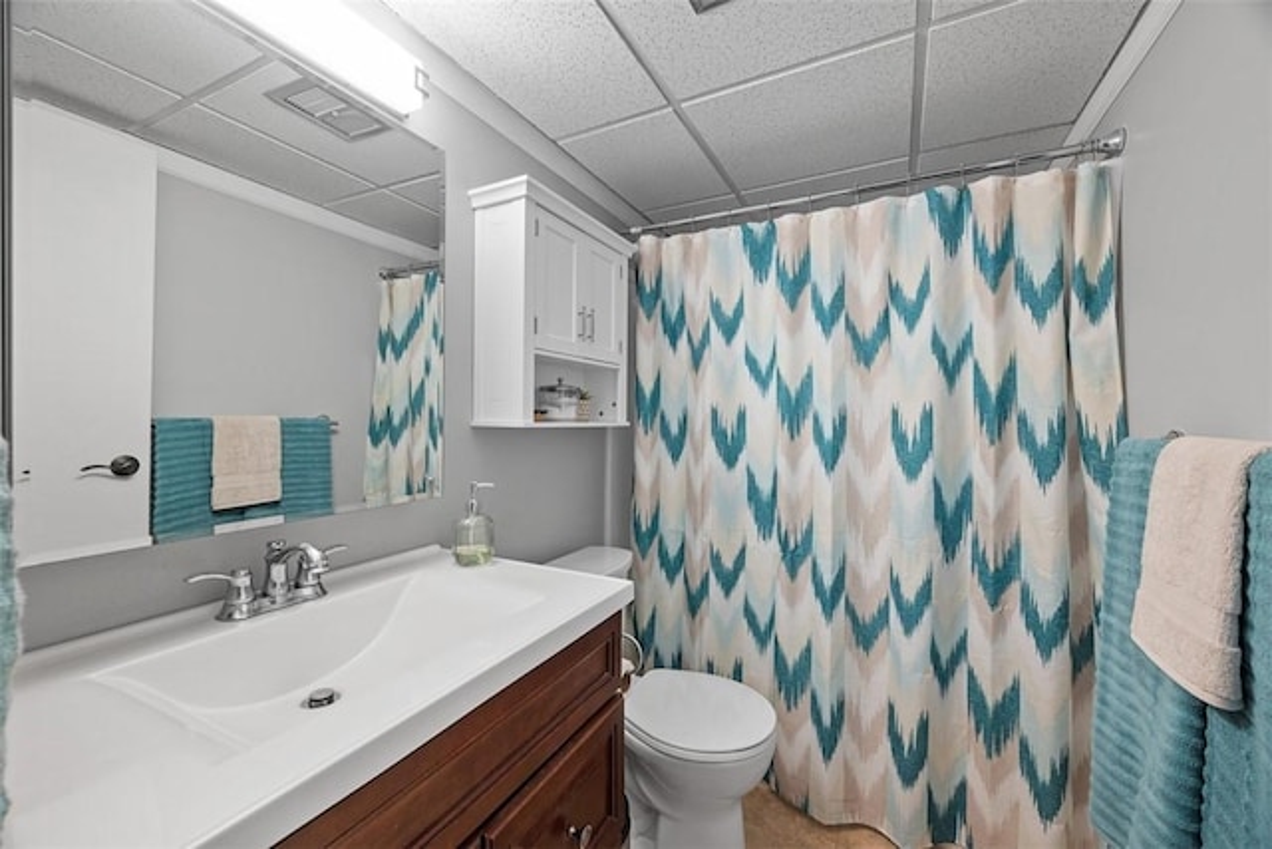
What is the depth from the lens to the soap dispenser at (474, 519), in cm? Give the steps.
Edge pixels: (474, 480), (473, 566)
Actual size across the view ≈ 21.3 cm
Apparent size = √((474 - 473)² + (566 - 480)²) = 86 px
Focal length ≈ 530 px
Depth = focal length × actual size / apparent size = 530 × 21.3 / 86 = 131.3 cm
